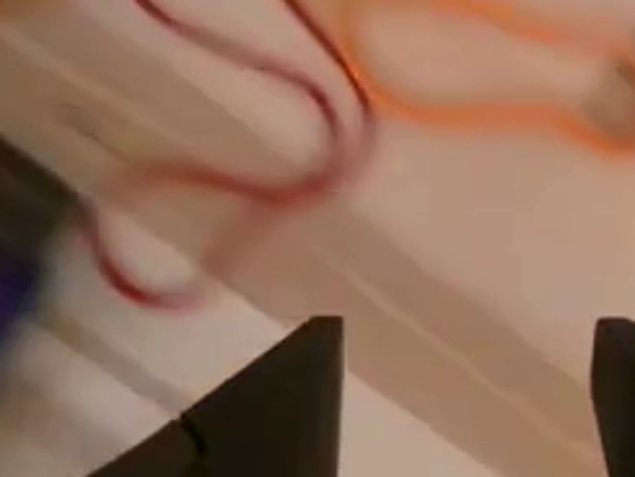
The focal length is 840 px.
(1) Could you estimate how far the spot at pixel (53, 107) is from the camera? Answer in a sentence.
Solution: It's roughly 0.213 m from the lens.
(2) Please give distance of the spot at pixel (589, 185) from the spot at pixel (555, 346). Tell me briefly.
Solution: About 0.043 m.
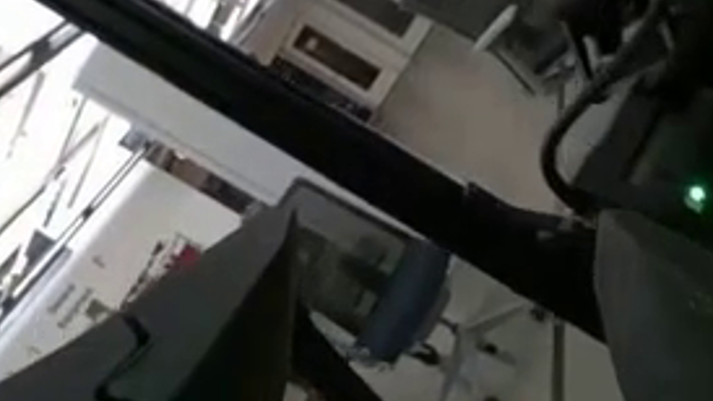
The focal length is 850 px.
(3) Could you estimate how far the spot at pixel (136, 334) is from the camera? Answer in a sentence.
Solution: It's roughly 0.073 m from the lens.
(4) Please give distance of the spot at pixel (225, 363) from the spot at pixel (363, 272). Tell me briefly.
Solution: About 3.564 m.
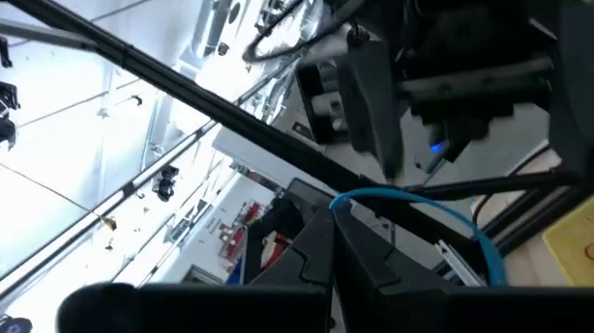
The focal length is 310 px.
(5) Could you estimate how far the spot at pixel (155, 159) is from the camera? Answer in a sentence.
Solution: It's roughly 4.047 m from the lens.
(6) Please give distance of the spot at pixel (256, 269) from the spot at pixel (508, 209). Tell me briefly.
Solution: About 0.505 m.
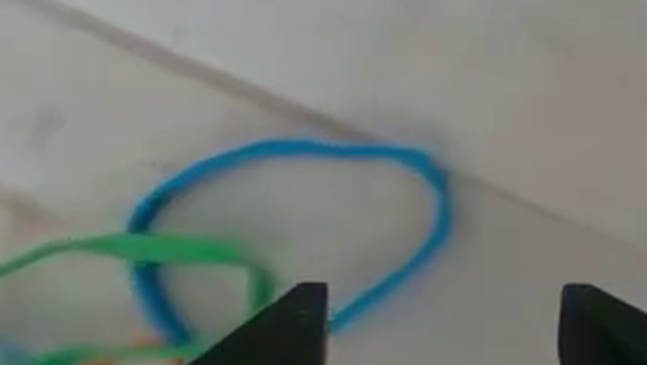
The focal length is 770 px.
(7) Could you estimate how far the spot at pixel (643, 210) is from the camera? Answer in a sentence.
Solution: It's roughly 0.142 m from the lens.
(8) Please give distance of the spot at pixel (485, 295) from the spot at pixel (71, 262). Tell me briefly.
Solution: About 0.092 m.
